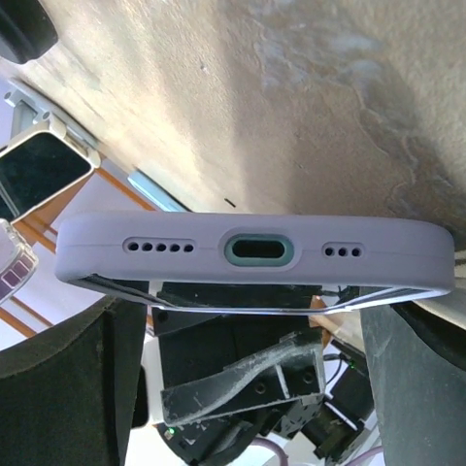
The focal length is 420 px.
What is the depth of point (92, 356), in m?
0.092
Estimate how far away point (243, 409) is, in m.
0.257
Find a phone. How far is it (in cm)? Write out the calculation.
Position in the image: (182, 261)
Edge pixels: (57, 259), (453, 268)
Apparent span = sqrt((453 - 57)^2 + (268 - 259)^2) = 396 px
Actual span ≈ 7.4 cm
Distance from the camera = focal length * actual span / apparent span = 420 * 7.4 / 396 = 7.8 cm
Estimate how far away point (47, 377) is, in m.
0.073
